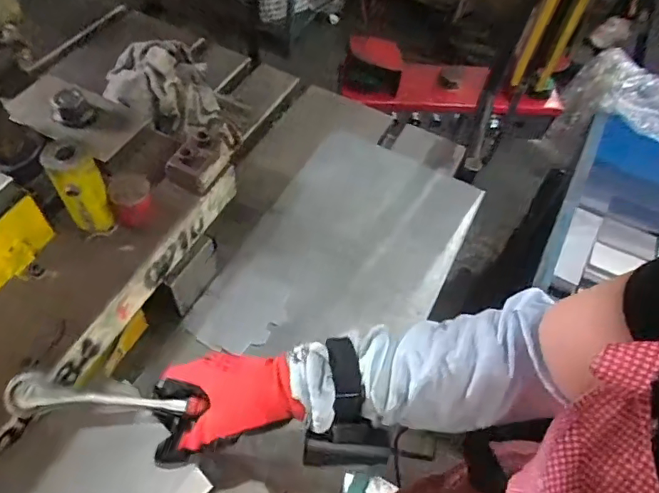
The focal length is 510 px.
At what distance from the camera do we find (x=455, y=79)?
4.228ft

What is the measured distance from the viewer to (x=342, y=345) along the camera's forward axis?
43.1cm

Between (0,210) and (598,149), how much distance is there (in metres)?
1.537

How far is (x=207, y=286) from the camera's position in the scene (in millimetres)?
647

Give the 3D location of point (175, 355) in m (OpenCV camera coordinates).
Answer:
(-0.182, 0.129, 0.595)

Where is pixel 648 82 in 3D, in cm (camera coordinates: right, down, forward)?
(91.9, -47.4, 145.6)

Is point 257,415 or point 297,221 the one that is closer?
point 257,415

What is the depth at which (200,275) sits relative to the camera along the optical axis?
25.28 inches

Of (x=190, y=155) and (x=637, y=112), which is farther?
(x=637, y=112)

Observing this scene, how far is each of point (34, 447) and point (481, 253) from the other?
6.063 ft

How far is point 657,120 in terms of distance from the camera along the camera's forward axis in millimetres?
1476

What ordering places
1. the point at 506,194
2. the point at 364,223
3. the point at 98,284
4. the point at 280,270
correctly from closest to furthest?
the point at 98,284, the point at 280,270, the point at 364,223, the point at 506,194

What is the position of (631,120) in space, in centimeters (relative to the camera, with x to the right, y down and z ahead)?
(88.5, -37.1, 148.2)

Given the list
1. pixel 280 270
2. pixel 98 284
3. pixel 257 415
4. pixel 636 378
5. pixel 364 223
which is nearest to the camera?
pixel 636 378

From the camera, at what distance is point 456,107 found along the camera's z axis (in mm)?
1282

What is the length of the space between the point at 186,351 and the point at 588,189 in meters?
1.360

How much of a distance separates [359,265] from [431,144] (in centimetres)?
25.0

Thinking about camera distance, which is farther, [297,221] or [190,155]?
[297,221]

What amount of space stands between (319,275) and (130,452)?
32.6 centimetres

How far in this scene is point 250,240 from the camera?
69.3 cm

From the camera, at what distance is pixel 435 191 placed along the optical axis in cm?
76.7

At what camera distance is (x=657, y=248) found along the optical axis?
5.028 feet

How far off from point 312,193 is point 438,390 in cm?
41.5
